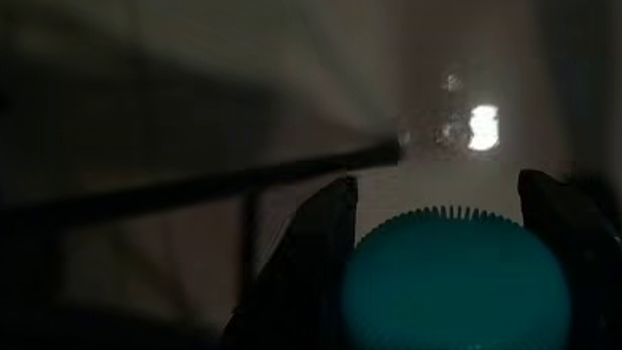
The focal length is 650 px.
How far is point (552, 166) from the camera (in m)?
0.60
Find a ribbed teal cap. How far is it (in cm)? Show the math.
Location: (455, 303)
Edges: (345, 333), (567, 333)
Size in pixels = 567 - 345 = 222 px
Physical size ≈ 2.5 cm
Distance = focal length × physical size / size in pixels = 650 × 2.5 / 222 = 7.3 cm
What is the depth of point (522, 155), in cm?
60.0
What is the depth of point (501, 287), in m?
0.07
